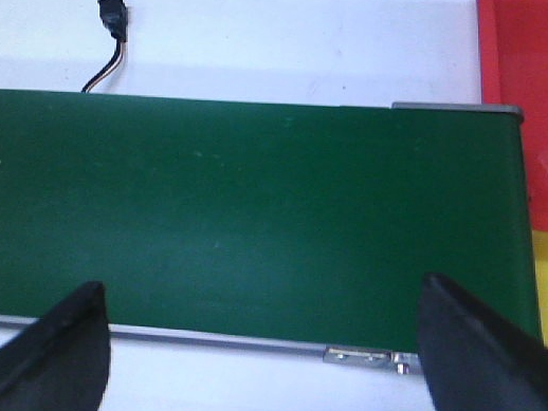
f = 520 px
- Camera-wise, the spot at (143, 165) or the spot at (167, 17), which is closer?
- The spot at (143, 165)
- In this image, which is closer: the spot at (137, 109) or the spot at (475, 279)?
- The spot at (475, 279)
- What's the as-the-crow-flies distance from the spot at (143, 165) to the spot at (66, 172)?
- 4.8 centimeters
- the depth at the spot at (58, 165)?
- 32.3 centimeters
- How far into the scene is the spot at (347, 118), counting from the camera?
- 32.5 centimeters
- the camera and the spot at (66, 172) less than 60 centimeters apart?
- Yep
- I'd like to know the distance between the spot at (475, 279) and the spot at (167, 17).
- 32.6 centimeters
